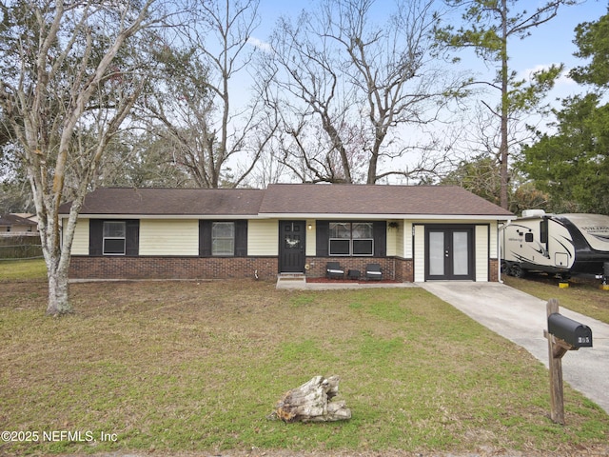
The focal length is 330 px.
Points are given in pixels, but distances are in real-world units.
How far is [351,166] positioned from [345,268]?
39.5 feet

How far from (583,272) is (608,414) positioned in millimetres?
9602

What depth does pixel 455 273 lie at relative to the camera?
1139 cm

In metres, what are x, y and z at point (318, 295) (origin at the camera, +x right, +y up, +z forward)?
(0.40, -1.95, 9.48)

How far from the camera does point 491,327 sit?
258 inches

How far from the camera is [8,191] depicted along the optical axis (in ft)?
46.9

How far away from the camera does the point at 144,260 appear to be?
12.3 m

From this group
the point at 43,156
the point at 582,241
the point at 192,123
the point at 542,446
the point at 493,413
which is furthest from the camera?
the point at 192,123

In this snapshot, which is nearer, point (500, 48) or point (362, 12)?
point (500, 48)

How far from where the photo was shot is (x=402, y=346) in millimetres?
5406

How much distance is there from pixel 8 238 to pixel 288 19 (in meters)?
21.4

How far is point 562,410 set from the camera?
10.4 feet

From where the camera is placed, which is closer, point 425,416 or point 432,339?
point 425,416

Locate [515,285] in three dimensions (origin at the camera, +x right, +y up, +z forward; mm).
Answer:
(7522, -2021, 11633)

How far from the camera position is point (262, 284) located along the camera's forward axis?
11.3 m

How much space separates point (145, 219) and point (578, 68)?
17.2 m

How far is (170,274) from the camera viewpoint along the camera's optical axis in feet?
40.2

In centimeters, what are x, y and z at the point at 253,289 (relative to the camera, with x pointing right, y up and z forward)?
(-160, -193, 1024)

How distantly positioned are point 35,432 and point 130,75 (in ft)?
29.6

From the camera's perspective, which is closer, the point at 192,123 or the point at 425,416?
the point at 425,416

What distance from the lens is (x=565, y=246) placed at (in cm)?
1093

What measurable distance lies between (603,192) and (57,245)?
1672cm

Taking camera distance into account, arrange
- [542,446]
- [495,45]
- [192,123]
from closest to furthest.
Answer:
[542,446] < [495,45] < [192,123]
